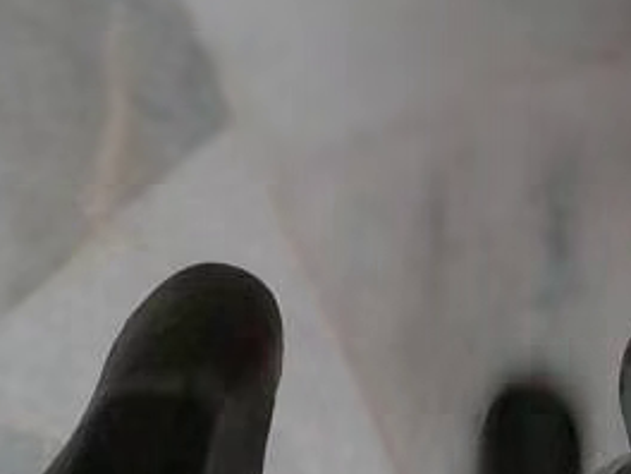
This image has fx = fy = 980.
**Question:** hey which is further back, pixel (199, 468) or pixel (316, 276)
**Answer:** pixel (316, 276)

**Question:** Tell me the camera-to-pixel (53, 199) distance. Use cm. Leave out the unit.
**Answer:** 69.8

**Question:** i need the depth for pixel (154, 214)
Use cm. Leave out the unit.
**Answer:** 68.8

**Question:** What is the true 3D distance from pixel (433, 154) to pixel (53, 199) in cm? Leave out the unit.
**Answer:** 26.8

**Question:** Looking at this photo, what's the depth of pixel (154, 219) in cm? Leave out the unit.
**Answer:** 68.8

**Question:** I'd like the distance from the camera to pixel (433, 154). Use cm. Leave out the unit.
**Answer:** 66.6

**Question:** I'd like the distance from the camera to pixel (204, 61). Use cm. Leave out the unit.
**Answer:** 69.3

